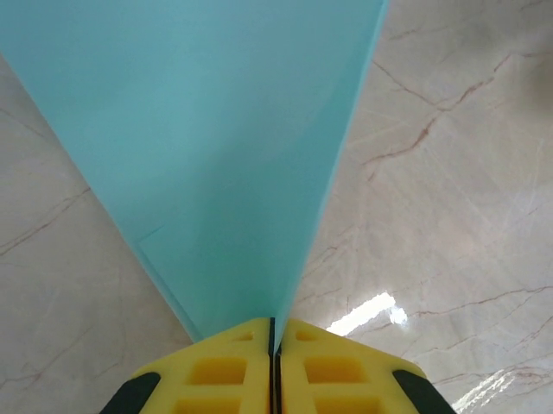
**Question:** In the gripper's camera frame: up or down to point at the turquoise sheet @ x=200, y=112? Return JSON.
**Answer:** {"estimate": "up"}

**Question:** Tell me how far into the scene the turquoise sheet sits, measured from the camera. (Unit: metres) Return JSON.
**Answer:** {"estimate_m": 0.091}

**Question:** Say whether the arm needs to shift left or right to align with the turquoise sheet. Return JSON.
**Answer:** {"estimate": "left"}

